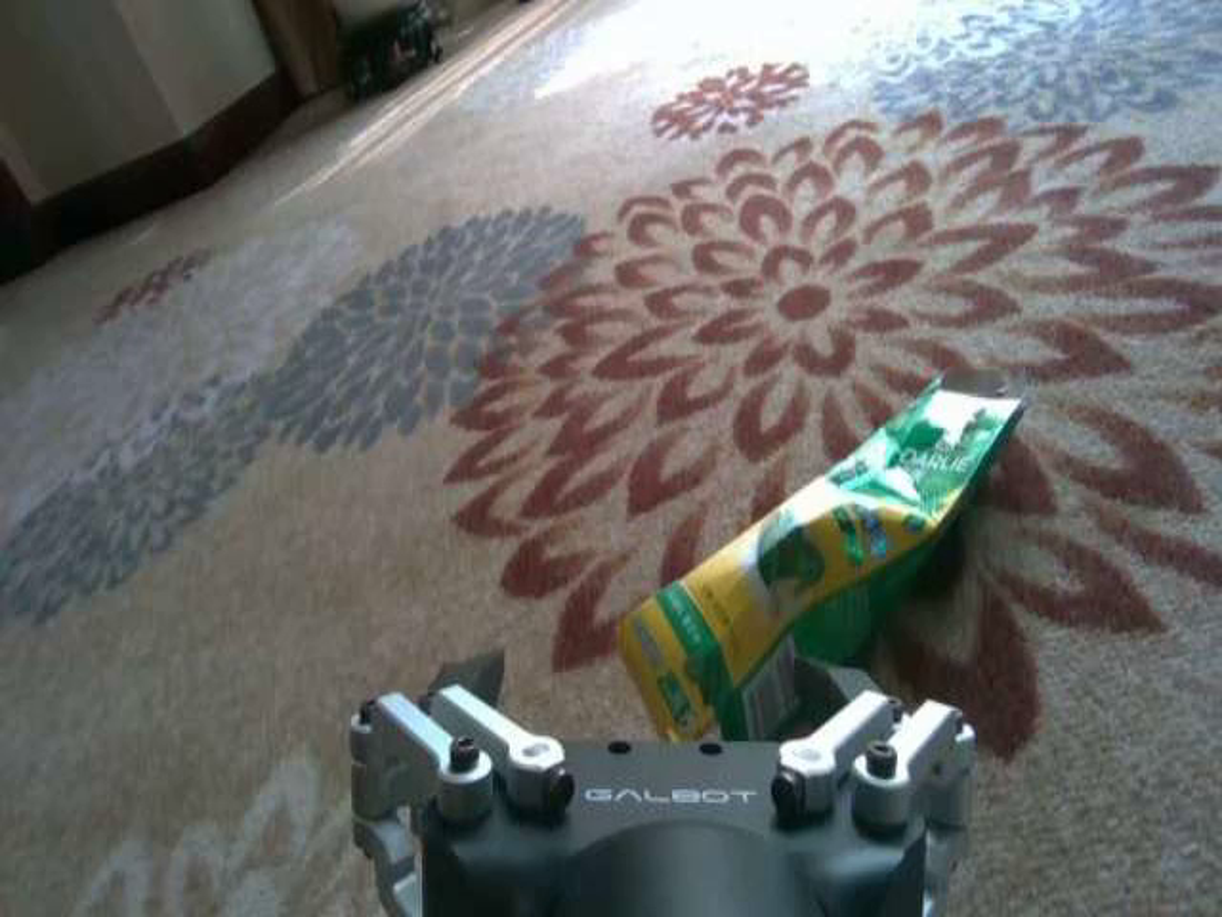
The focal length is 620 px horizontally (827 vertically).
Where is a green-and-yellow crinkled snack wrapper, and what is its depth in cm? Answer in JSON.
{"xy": [825, 554], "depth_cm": 26.3}
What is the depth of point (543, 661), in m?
0.331
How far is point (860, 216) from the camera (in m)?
0.528
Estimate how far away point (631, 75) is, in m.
1.050
